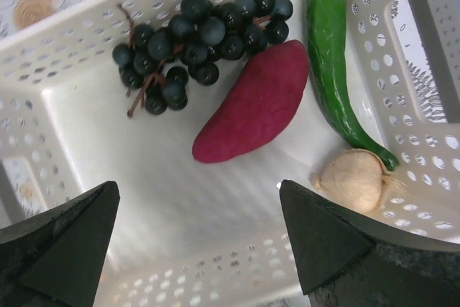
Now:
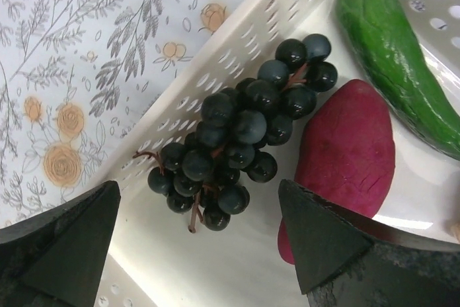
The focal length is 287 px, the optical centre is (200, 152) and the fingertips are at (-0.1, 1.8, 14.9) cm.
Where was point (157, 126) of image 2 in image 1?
out of view
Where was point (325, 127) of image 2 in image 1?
[263, 59]
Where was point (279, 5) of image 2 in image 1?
out of view
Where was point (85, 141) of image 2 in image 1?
[66, 3]
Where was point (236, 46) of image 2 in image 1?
out of view
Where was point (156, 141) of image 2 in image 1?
[136, 12]
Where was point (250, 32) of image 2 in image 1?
out of view
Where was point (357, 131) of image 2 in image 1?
[284, 68]
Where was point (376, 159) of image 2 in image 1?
[286, 93]
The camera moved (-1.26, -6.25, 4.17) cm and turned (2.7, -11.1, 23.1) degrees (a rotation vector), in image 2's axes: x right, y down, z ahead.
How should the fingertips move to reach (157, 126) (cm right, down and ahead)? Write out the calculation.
In image 1: out of view, so can't triangulate
Depth ≈ 13.8 cm
Right of the camera = (x − centre x) × depth / focal length = (157 − 200) × 13.8 / 287 = -2.1 cm
Down from the camera = (y − centre y) × depth / focal length = (126 − 152) × 13.8 / 287 = -1.3 cm
From the fingertips = (right, down, depth) − fingertips = (-2.1, -1.3, 13.8) − (-0.1, 1.8, 14.9) = (-2.0, -3.1, -1.1) cm
Would closing now pinch that exact spot? no
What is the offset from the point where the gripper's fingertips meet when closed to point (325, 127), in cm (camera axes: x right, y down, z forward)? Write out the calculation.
In image 1: (263, 59)
Lens distortion: small
With the camera's turn undone = (263, 59) rotated by (-2.7, 11.1, -23.1) degrees = (280, 40)
Parallax in y = 40 − 127 = -87 px
Pixels from centre = 40 − 152 = -112 px
Depth = (focal length × move down − pixels from centre × move ahead) / parallax = (287 × (-6.25) − (-112) × 4.17) / (-87) = (-1793.75 − (-467.04)) / (-87) = -1326.71 / (-87) = 15.2 cm
Right of the camera = (x − centre x) × depth / focal length = (325 − 200) × 15.2 / 287 = 6.6 cm
Down from the camera = (y − centre y) × depth / focal length = (127 − 152) × 15.2 / 287 = -1.3 cm
From the fingertips = (right, down, depth) − fingertips = (6.6, -1.3, 15.2) − (-0.1, 1.8, 14.9) = (6.7, -3.1, 0.3) cm
Would closing now pinch that exact spot? no
